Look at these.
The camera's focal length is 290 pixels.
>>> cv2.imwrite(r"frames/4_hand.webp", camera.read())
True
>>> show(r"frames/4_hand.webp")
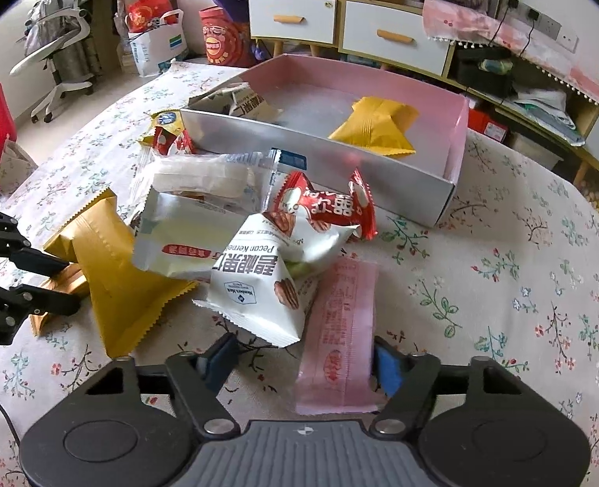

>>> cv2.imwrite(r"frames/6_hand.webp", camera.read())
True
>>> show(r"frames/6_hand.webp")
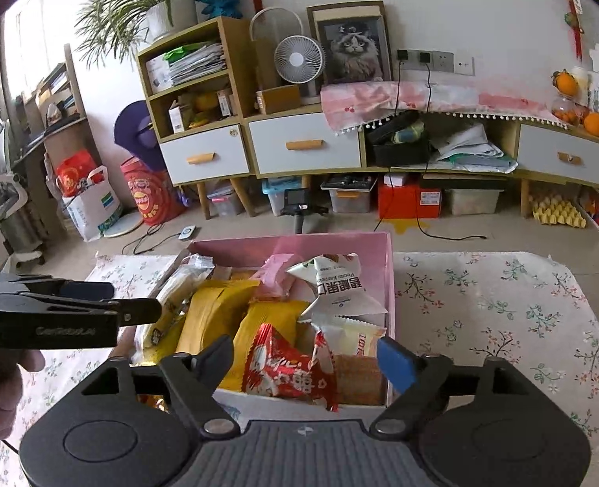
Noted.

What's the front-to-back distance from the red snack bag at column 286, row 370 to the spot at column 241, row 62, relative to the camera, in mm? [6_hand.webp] 721 mm
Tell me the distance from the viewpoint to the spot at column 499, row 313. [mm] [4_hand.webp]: 167 mm
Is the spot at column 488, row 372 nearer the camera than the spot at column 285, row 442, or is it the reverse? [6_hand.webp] The spot at column 285, row 442
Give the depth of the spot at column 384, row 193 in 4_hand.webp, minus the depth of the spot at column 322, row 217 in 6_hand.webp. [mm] -899 mm
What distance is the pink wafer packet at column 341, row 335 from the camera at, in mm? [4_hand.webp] 120 mm
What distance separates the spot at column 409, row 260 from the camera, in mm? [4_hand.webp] 193 mm
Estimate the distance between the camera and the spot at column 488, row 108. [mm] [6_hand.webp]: 718 mm
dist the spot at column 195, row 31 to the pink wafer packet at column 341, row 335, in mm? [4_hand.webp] 1816 mm
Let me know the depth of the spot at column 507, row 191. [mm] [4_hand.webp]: 247 mm
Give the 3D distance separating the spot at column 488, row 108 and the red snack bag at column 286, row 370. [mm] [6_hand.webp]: 974 mm
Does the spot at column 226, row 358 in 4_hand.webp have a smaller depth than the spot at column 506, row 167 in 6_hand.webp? Yep
